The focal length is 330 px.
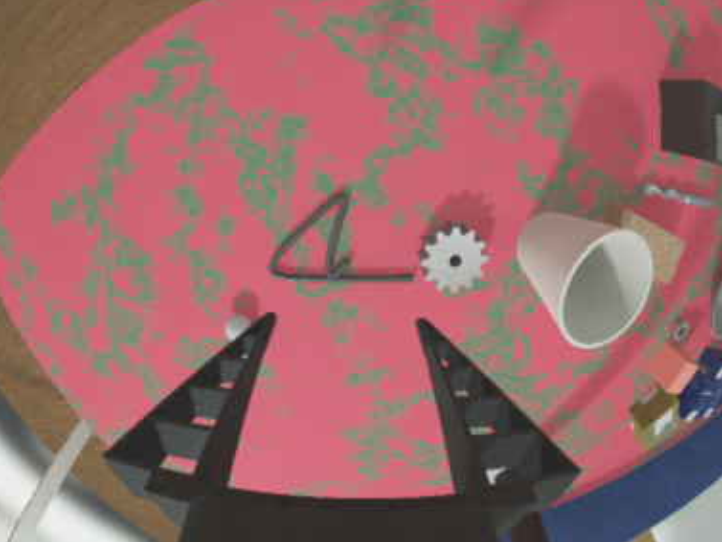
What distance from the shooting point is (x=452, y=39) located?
177 mm

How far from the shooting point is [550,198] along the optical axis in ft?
0.72

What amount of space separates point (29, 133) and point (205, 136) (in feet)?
6.07

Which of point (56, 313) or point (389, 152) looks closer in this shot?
point (389, 152)

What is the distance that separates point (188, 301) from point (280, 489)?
0.999 feet

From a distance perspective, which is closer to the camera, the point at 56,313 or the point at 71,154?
the point at 71,154

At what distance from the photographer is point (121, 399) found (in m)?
0.31

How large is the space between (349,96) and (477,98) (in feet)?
0.29

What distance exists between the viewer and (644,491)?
1.214ft

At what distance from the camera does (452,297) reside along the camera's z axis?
254mm

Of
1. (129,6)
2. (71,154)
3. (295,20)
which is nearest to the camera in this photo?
(295,20)

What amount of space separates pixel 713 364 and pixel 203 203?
677 mm

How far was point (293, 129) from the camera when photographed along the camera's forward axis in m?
0.20

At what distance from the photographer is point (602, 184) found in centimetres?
21.3

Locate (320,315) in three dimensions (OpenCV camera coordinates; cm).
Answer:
(-3.2, 3.5, 25.9)

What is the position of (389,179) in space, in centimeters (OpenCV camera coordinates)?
(2.0, -6.3, 21.7)

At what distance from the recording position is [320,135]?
205 millimetres

